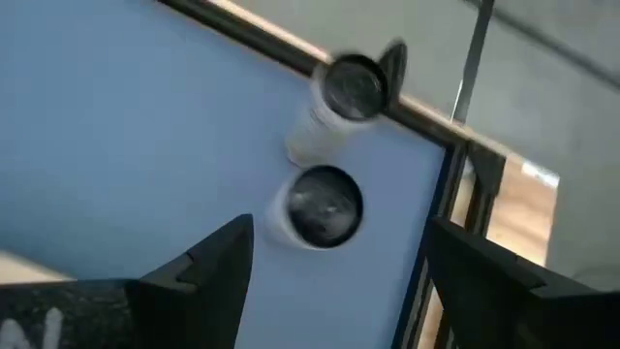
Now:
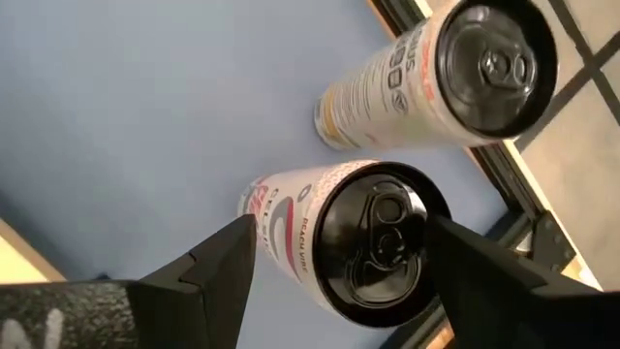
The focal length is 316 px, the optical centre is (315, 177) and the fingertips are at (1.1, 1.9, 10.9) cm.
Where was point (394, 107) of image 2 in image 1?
[320, 127]
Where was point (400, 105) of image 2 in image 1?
[322, 124]
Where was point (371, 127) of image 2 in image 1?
[315, 144]
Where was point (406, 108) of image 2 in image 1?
[325, 124]
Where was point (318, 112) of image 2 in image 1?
[287, 149]
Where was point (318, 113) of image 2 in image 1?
[287, 150]
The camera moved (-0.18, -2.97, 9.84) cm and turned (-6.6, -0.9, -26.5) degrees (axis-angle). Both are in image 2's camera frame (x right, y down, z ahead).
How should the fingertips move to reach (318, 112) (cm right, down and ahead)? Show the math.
In image 1: (287, 149)
Lens distortion: small
With the camera's turn undone = (287, 149) rotated by (6.6, 0.9, 26.5) degrees = (315, 104)
Disparity in y = 104 − 112 = -8 px, too small to triangulate
Depth by eye ≈ 22.7 cm
Right of the camera = (x − centre x) × depth ÷ focal length = (318 − 315) × 22.7 ÷ 316 = 0.2 cm
Down from the camera = (y − centre y) × depth ÷ focal length = (112 − 177) × 22.7 ÷ 316 = -4.7 cm
From the fingertips = (right, down, depth) − fingertips = (0.2, -4.7, 22.7) − (1.1, 1.9, 10.9) = (-0.9, -6.6, 11.8) cm
Would closing now pinch that exact spot? no
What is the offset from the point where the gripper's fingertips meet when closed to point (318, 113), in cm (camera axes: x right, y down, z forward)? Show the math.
In image 1: (287, 150)
Lens distortion: small
With the camera's turn undone = (287, 150) rotated by (6.6, 0.9, 26.5) degrees = (315, 105)
Disparity in y = 105 − 113 = -8 px, too small to triangulate
Depth by eye ≈ 22.7 cm
Right of the camera = (x − centre x) × depth ÷ focal length = (318 − 315) × 22.7 ÷ 316 = 0.2 cm
Down from the camera = (y − centre y) × depth ÷ focal length = (113 − 177) × 22.7 ÷ 316 = -4.6 cm
From the fingertips = (right, down, depth) − fingertips = (0.2, -4.6, 22.7) − (1.1, 1.9, 10.9) = (-0.9, -6.5, 11.8) cm
Would closing now pinch that exact spot? no
